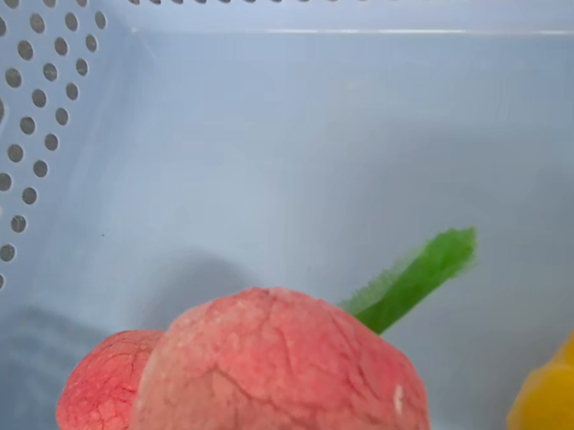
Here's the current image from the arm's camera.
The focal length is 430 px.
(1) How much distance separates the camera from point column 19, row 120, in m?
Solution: 0.213 metres.
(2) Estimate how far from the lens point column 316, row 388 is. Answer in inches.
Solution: 2.8 inches.
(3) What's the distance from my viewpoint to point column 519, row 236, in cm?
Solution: 17.0 centimetres.
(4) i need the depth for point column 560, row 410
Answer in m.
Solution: 0.109 metres.
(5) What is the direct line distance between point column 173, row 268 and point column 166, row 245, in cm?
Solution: 1.3 centimetres.
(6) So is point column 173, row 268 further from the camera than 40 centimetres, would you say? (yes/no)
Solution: No.
